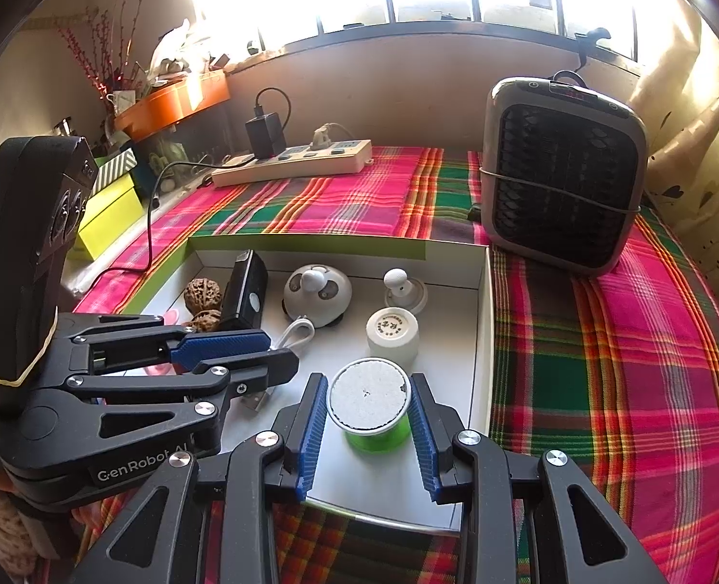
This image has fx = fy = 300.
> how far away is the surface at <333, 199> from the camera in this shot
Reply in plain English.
In this image, the depth of the surface at <333, 199> is roughly 308 mm.
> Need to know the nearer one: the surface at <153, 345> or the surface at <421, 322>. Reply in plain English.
Measured from the camera, the closer of the surface at <153, 345> and the surface at <421, 322> is the surface at <153, 345>.
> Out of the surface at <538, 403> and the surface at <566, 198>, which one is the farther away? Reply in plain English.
Seen from the camera, of the surface at <538, 403> and the surface at <566, 198> the further one is the surface at <566, 198>.
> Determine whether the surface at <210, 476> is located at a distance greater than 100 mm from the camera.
No
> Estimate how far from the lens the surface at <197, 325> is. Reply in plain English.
The surface at <197, 325> appears at a camera distance of 162 mm.
